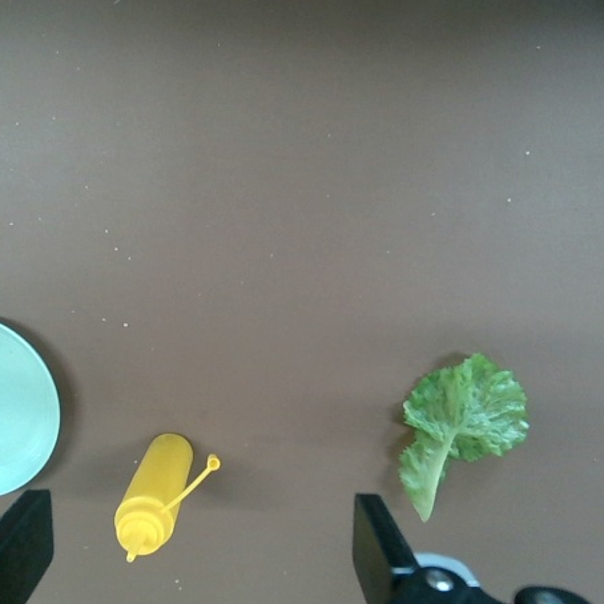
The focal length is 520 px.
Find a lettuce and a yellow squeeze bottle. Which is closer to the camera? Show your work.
Lettuce: pixel (464, 409), depth ~ 50.9 cm
Yellow squeeze bottle: pixel (148, 511), depth ~ 40.4 cm
Depths: 40.4 < 50.9
Closer: yellow squeeze bottle
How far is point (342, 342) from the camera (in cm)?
52.1
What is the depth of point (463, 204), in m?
0.493
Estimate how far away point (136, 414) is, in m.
0.543
